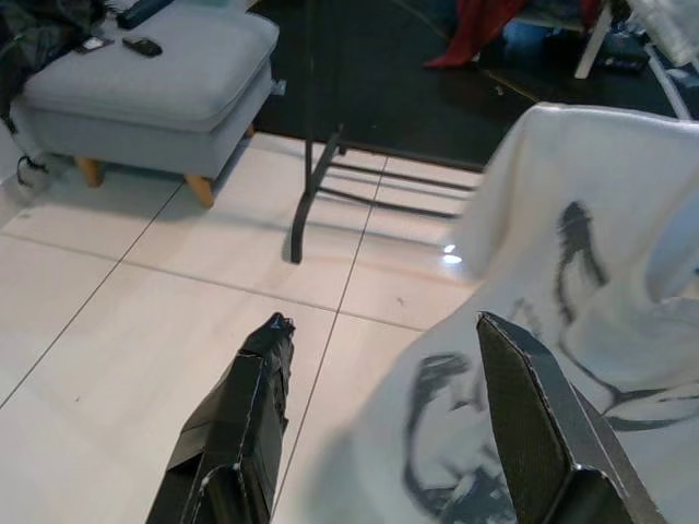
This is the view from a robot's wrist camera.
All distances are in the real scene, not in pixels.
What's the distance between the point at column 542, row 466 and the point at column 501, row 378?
about 0.022 m

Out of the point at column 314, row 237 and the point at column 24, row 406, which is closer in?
the point at column 24, row 406

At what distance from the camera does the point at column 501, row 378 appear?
about 0.092 m

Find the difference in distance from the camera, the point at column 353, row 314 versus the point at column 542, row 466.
about 0.850 m

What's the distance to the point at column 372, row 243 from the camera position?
about 1.051 m

